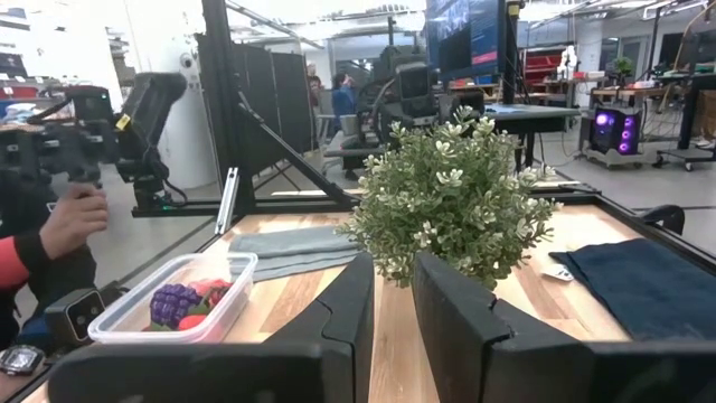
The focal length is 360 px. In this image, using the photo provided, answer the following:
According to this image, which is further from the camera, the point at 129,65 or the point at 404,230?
the point at 129,65

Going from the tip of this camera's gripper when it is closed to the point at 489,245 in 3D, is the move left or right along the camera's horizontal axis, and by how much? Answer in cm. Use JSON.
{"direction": "right", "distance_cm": 8.9}

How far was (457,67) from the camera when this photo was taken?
1186 mm

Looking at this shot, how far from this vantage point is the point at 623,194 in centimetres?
315.4

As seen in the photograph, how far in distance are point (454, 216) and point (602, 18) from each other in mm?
5253

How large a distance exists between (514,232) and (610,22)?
17.260 ft

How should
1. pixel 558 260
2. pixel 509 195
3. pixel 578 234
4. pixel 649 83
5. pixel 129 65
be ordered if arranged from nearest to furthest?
pixel 509 195
pixel 558 260
pixel 578 234
pixel 129 65
pixel 649 83

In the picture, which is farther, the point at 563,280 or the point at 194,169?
the point at 194,169

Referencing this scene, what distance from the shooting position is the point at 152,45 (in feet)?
12.195

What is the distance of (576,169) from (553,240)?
4100 millimetres

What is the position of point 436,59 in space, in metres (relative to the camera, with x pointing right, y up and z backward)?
(0.282, 0.524, -1.313)

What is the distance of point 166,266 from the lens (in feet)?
1.508

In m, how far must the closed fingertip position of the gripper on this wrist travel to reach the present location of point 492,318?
0.046

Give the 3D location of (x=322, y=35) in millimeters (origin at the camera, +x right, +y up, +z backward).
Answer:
(-402, 1882, -4033)

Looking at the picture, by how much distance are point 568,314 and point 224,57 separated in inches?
28.16

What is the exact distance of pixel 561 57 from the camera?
171.98 inches

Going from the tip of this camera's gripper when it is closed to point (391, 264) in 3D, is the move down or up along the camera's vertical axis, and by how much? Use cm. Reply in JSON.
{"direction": "down", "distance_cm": 2.9}

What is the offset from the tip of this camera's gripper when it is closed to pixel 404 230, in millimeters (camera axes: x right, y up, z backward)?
(28, -3, -200)

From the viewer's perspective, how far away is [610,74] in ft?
14.036

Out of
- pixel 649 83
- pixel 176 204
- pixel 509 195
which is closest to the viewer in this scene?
pixel 509 195

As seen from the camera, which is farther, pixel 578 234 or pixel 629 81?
pixel 629 81

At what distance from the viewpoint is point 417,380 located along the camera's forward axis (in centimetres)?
32.3

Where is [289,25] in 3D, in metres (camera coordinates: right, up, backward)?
(-0.770, 1.982, -4.003)

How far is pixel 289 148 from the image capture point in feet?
2.554

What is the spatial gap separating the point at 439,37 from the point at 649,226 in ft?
3.135

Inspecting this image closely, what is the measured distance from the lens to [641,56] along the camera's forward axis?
13.706ft

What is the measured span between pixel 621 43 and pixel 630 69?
0.331 metres
